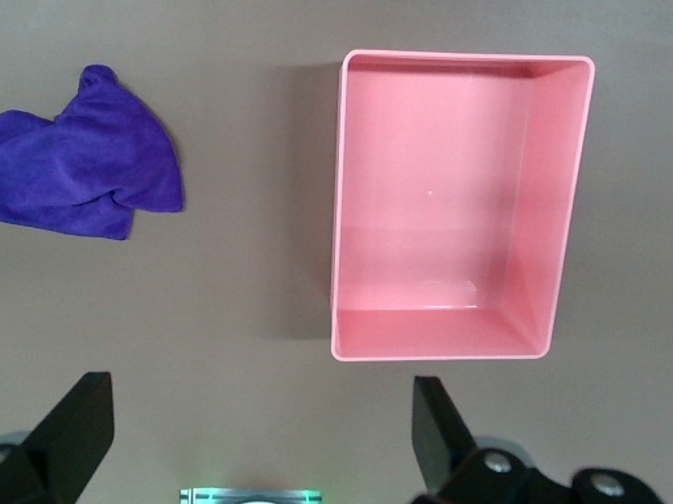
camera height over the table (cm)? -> 57.1
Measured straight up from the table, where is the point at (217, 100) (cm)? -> 0.0
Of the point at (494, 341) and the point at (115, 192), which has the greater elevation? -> point at (494, 341)
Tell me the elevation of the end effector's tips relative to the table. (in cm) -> 42.8
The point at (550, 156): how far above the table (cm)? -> 5.3
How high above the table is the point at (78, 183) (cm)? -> 3.6
